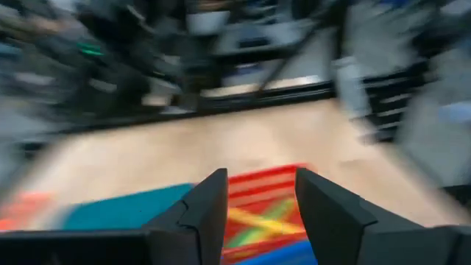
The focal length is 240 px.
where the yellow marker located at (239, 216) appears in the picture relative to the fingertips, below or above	below
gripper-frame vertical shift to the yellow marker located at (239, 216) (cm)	17 down
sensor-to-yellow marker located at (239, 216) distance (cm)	34
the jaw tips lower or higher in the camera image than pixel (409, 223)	higher
